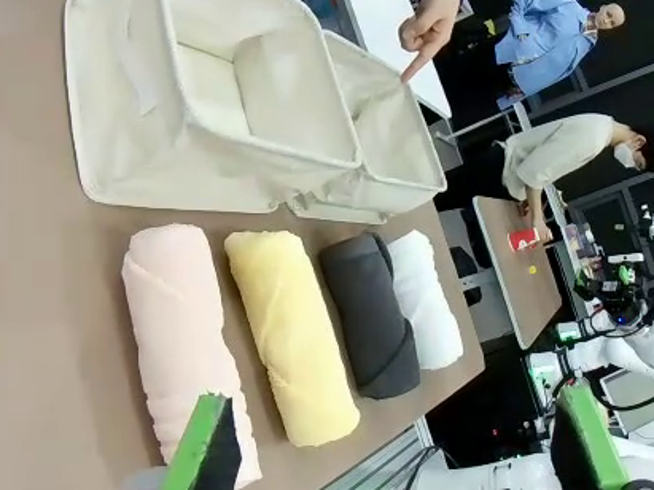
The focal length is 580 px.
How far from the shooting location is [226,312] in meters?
0.570

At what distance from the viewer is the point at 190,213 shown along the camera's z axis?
57.4cm

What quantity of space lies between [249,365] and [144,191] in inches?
7.88

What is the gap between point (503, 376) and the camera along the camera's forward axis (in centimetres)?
196.9

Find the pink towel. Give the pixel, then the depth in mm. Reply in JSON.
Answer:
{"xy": [186, 346], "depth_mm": 427}

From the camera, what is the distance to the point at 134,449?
0.418 metres

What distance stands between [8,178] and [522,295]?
6.480 feet

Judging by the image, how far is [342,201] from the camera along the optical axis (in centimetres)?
74.5

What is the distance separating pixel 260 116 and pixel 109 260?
11.90 inches

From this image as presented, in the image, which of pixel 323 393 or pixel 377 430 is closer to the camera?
pixel 323 393

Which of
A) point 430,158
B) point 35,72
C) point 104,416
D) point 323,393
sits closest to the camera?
point 104,416

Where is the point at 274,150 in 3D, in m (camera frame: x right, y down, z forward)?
(-0.046, -0.081, 0.491)

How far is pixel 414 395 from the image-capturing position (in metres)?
0.845

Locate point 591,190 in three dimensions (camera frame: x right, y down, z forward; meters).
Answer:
(1.966, -0.415, 3.993)

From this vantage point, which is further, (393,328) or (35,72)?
(393,328)

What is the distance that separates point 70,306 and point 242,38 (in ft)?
1.285

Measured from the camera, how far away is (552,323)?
2379 millimetres

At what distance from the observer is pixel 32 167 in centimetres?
42.3
